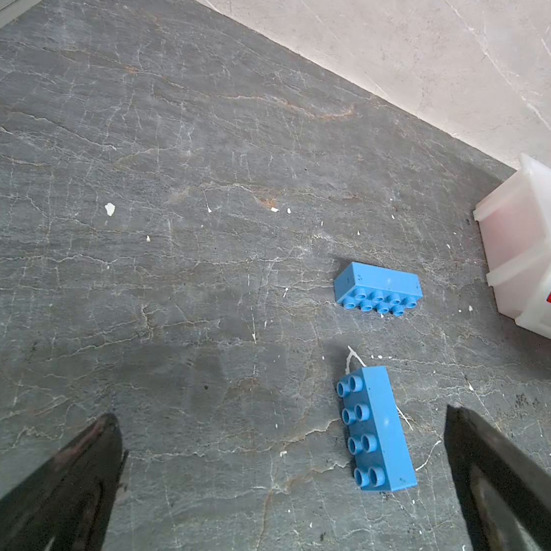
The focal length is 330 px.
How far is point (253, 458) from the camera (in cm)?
19.6
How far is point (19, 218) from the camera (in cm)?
21.4
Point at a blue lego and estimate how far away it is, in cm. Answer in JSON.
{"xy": [370, 414], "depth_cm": 20.6}
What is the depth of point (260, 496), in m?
0.188
